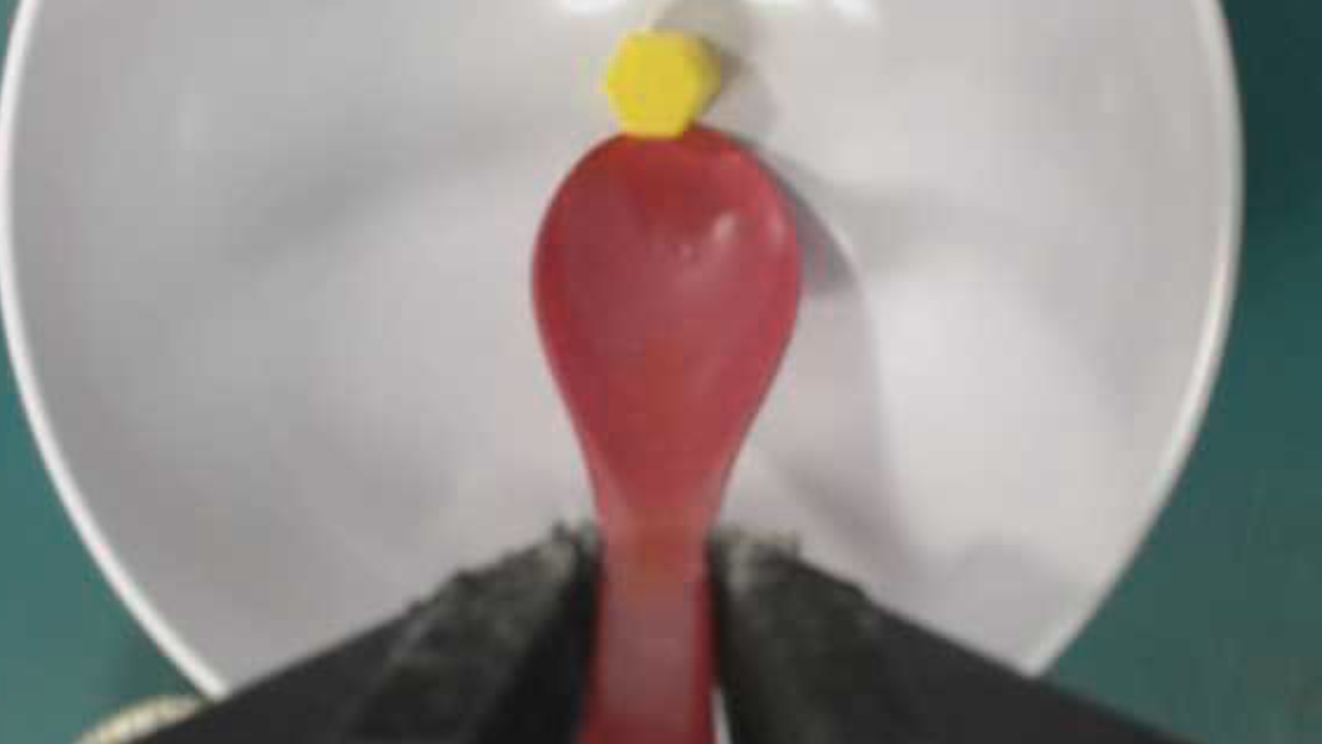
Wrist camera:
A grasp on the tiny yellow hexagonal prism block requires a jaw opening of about 1.6 cm.
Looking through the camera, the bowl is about 21.4 cm away.
